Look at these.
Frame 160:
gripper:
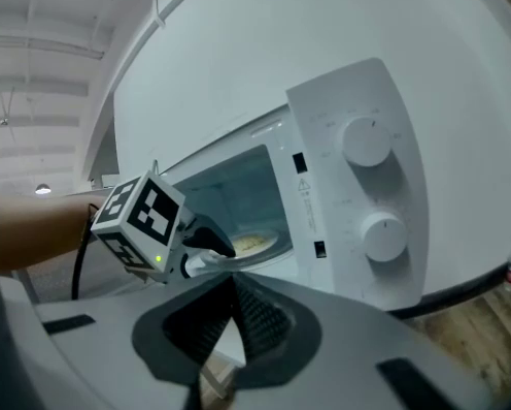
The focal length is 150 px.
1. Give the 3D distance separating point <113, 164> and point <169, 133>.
448.4 centimeters
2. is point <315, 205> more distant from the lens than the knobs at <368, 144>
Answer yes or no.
yes
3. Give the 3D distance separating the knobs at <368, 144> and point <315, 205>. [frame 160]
8.9 centimeters
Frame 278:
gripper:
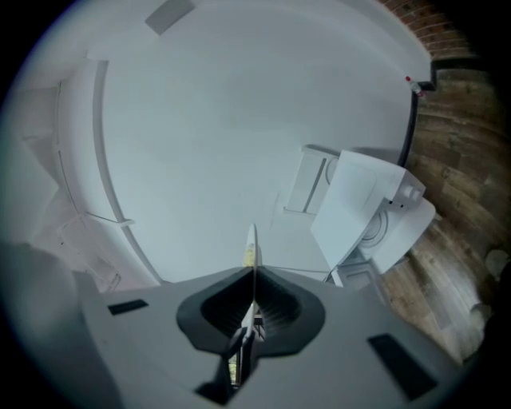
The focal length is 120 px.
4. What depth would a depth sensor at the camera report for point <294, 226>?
75.2 centimeters
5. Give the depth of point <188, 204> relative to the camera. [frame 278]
67.7 centimeters
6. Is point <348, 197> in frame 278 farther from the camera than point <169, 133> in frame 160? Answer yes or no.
no
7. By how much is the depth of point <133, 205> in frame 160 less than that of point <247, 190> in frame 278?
52.3 centimeters
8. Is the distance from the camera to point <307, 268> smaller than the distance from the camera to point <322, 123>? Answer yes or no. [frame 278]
no
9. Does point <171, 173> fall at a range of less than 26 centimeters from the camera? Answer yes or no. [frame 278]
no
